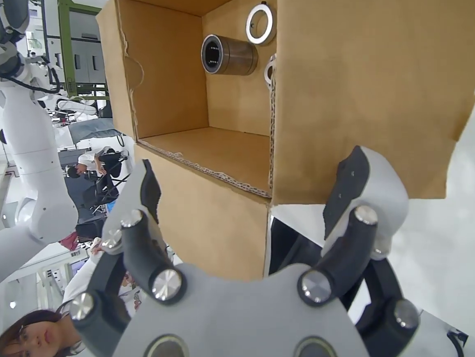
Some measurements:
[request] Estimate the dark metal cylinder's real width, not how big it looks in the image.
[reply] ~0.046 m
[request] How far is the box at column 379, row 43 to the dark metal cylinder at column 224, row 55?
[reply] ~0.192 m
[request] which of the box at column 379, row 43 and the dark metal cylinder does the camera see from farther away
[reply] The dark metal cylinder
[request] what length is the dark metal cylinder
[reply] ~0.083 m
